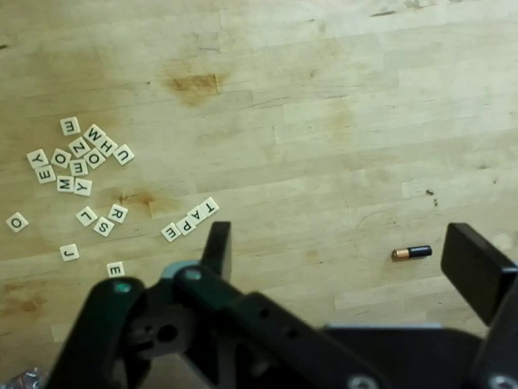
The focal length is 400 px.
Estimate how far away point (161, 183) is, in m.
0.486
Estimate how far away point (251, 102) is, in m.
0.479
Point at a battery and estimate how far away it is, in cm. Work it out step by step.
Pixel: (411, 253)
Opposite edges: (391, 255), (431, 250)
Span in pixels = sqrt((431 - 391)^2 + (255 - 250)^2) = 40 px
Real span ≈ 5.3 cm
Distance from the camera = focal length * real span / span in pixels = 400 * 5.3 / 40 = 53.0 cm
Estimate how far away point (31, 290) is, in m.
0.494
